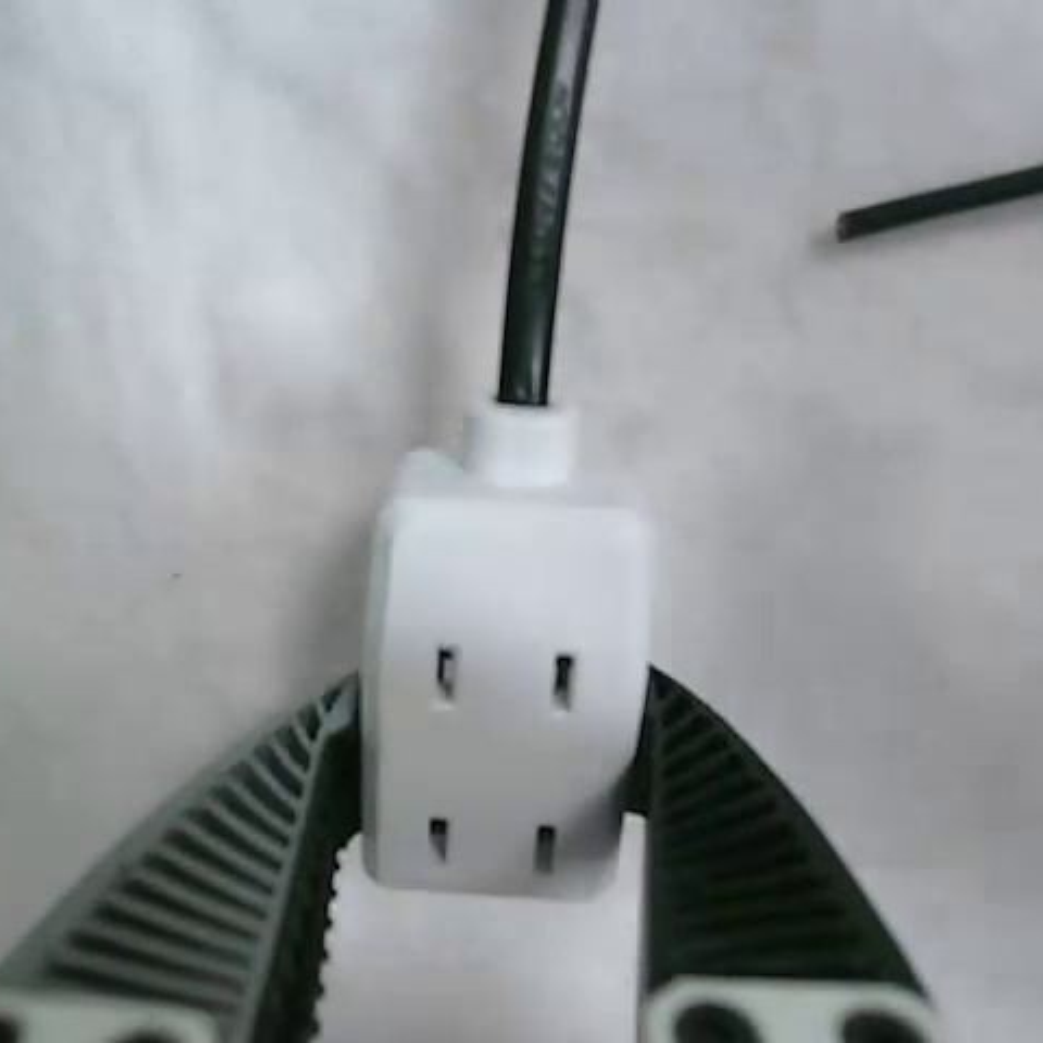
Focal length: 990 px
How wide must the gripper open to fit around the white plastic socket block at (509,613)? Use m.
0.028 metres

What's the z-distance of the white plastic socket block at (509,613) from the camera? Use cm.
9.7 centimetres

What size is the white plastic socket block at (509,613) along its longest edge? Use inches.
2.0 inches

